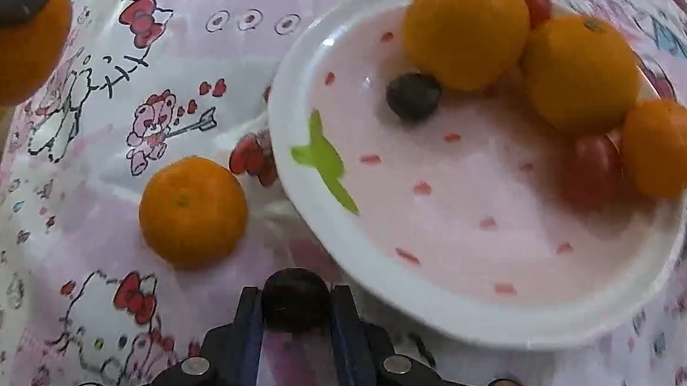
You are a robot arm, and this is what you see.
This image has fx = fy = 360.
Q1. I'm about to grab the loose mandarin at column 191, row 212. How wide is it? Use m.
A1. I'd put it at 0.044 m.

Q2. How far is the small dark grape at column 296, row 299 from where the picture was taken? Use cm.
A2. It's roughly 11.5 cm from the lens.

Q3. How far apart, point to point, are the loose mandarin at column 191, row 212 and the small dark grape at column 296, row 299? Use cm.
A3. About 4.9 cm apart.

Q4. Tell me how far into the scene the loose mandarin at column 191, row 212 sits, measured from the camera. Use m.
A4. Looks like 0.128 m.

